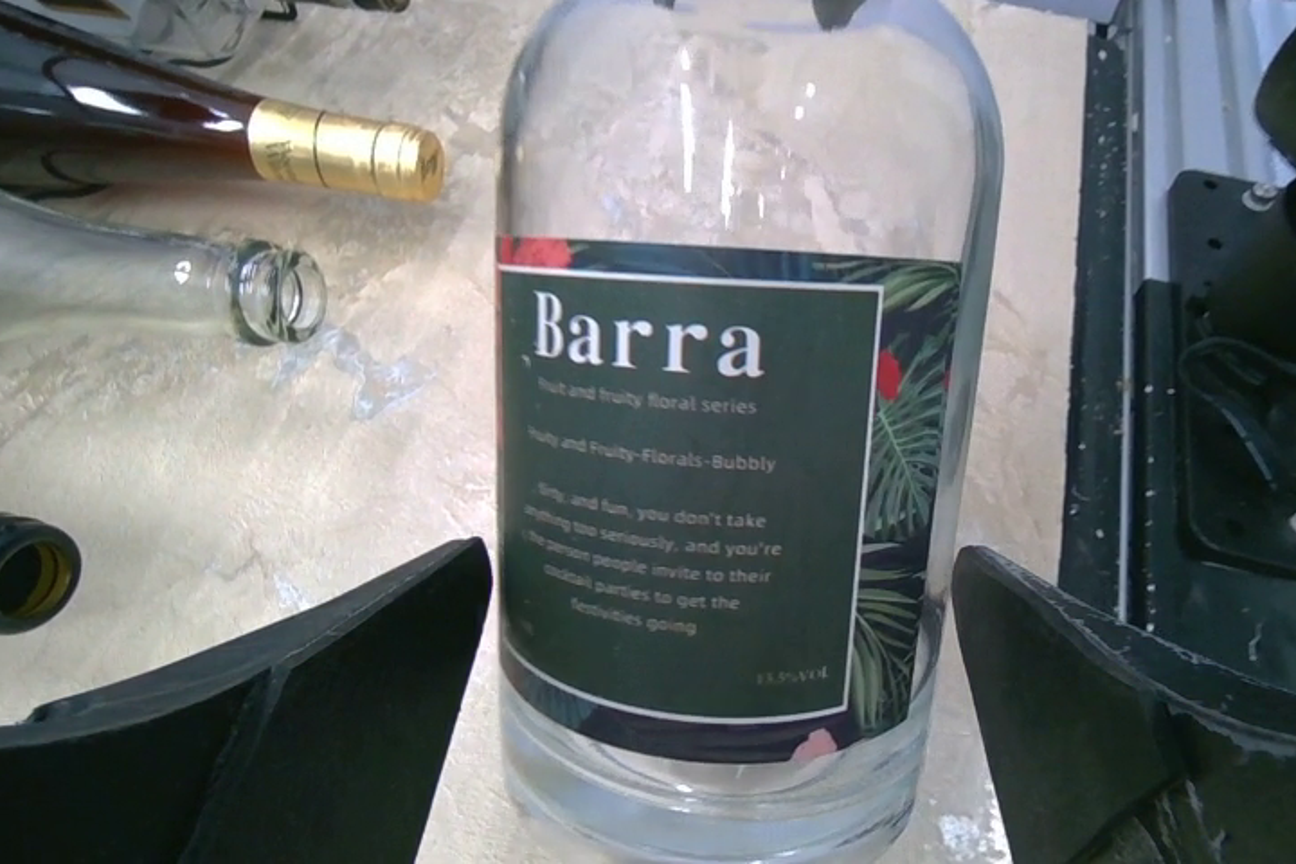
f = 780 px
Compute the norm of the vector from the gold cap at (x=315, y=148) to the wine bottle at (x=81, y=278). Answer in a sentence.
In the real scene, the gold cap at (x=315, y=148) and the wine bottle at (x=81, y=278) are separated by 3.6 in, point to point.
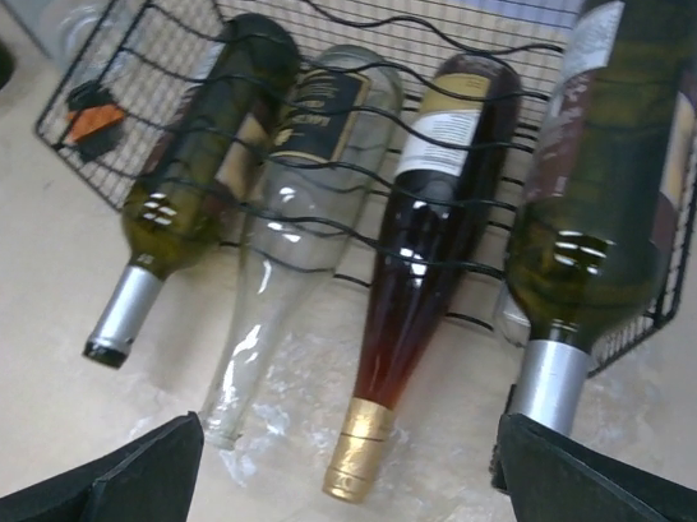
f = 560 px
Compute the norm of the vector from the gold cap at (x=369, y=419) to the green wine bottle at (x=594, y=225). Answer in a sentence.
In the real scene, the gold cap at (x=369, y=419) and the green wine bottle at (x=594, y=225) are separated by 7.1 in, point to point.
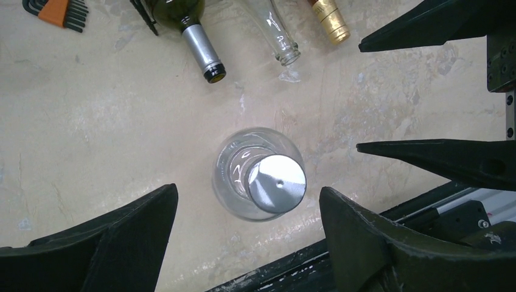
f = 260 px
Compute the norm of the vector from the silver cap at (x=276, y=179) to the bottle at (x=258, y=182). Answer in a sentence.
In the real scene, the silver cap at (x=276, y=179) and the bottle at (x=258, y=182) are separated by 0.4 in, point to point.
